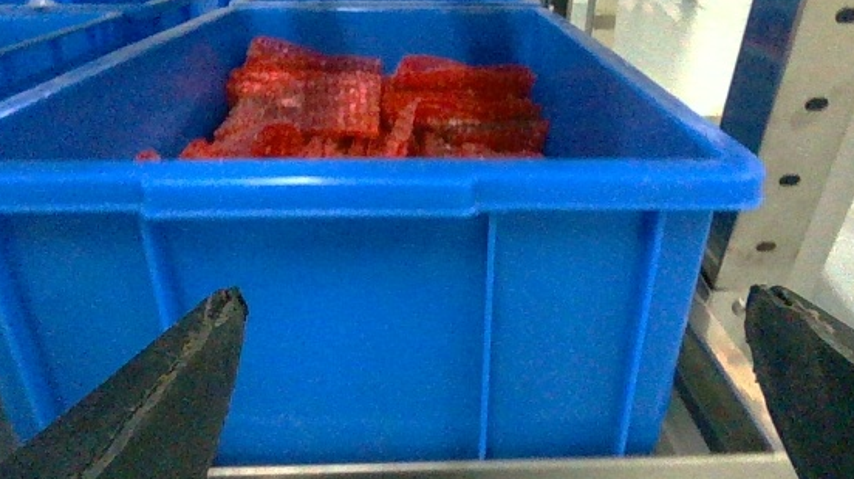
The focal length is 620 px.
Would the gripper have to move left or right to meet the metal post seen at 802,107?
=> right
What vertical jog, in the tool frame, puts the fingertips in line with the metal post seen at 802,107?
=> down by 66 millimeters
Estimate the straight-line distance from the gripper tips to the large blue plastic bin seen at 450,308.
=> 161 millimeters
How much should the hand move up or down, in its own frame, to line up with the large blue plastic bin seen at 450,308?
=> down by 108 millimeters
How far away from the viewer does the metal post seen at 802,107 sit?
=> 331 millimeters
